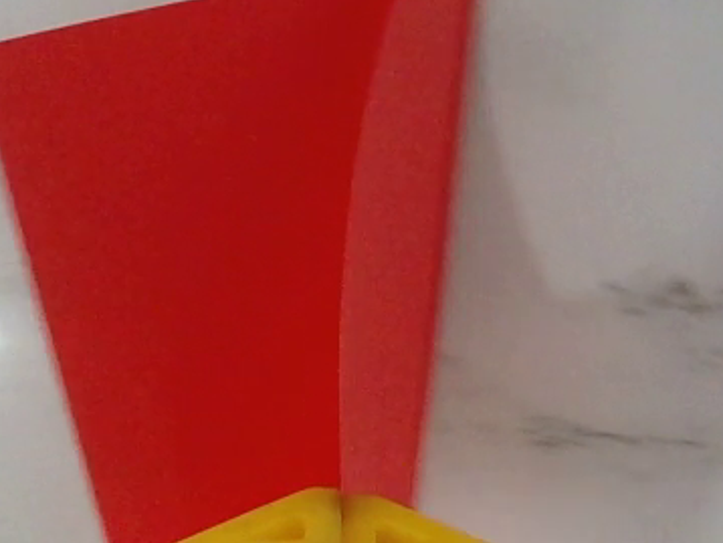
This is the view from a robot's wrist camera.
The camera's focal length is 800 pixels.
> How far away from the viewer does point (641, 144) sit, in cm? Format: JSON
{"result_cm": 14.0}
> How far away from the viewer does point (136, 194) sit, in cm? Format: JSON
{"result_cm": 14.0}
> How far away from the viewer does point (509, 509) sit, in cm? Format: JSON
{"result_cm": 14.6}
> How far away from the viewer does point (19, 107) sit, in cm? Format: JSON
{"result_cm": 14.2}
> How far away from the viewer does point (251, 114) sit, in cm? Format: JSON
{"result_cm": 13.8}
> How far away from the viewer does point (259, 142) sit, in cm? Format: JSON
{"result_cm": 13.8}
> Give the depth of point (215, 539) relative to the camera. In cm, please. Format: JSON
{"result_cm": 7.8}
